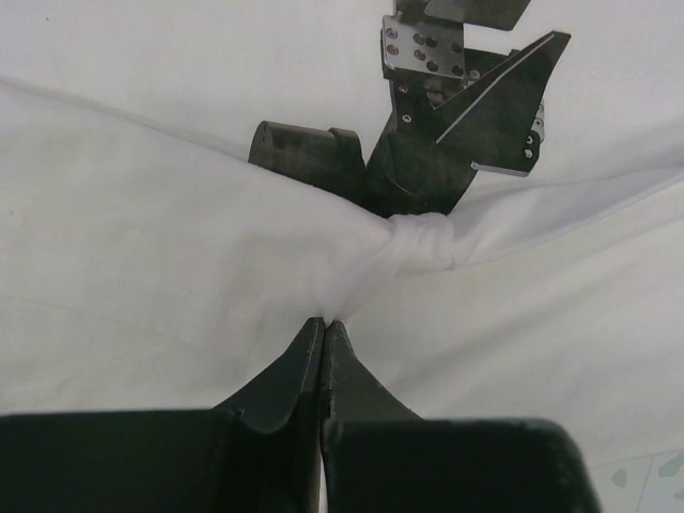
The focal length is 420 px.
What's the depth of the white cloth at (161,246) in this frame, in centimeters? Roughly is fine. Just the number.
15

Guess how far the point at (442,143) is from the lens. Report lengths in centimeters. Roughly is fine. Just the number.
15

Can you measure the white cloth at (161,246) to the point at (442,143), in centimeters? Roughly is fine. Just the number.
11

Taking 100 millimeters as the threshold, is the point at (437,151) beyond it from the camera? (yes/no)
Yes

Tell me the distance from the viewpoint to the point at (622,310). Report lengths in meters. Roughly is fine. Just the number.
0.16

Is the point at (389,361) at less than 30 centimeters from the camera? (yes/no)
Yes

